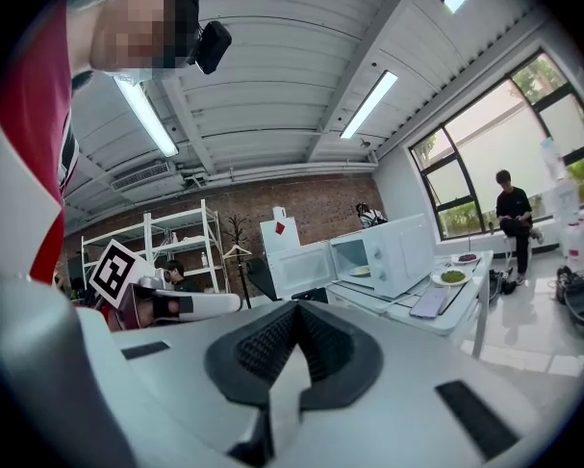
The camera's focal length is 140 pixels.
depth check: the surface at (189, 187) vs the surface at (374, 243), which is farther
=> the surface at (189, 187)
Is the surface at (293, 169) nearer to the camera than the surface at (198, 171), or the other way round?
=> the surface at (198, 171)
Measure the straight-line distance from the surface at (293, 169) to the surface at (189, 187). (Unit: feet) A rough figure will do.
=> 6 feet
